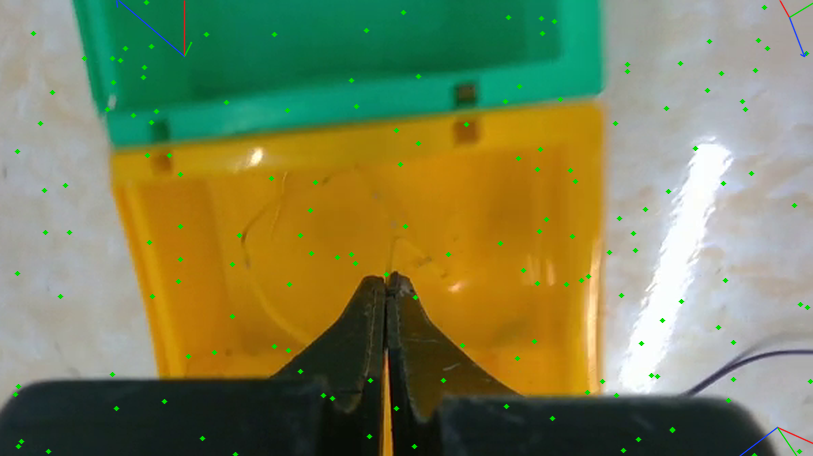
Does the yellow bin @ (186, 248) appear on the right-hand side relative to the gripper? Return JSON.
{"estimate": false}

